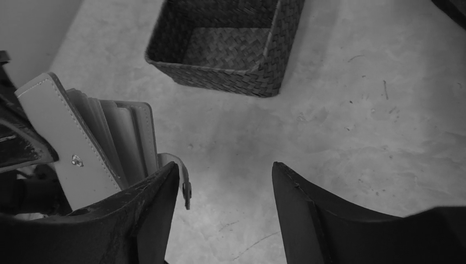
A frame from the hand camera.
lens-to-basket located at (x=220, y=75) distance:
29.8 centimetres
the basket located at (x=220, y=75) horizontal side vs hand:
left
